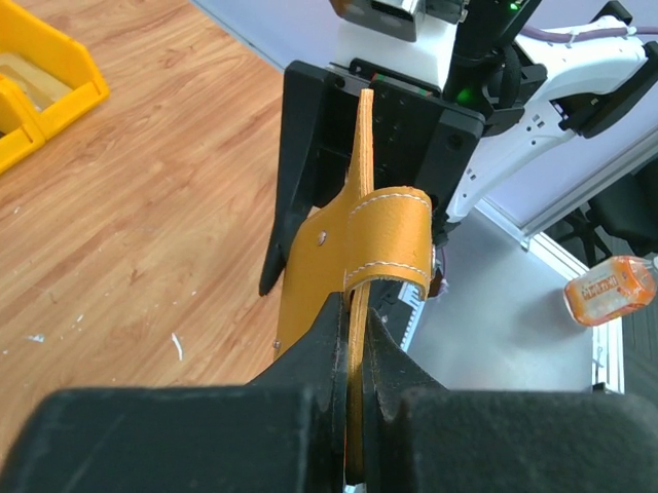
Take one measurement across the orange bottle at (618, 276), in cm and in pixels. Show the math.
Real size ≈ 10.5 cm
Endpoints: (611, 258), (631, 311)
Apparent size = √((631 − 611)² + (311 − 258)²) = 57 px
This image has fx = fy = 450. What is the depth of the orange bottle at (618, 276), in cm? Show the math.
Distance from the camera = focal length × real size / apparent size = 450 × 10.5 / 57 = 82.9 cm
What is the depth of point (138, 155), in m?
0.618
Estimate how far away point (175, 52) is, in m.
0.752
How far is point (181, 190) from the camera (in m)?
0.623
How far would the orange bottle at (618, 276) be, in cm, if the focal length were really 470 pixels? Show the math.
Distance from the camera = focal length × real size / apparent size = 470 × 10.5 / 57 = 86.6 cm
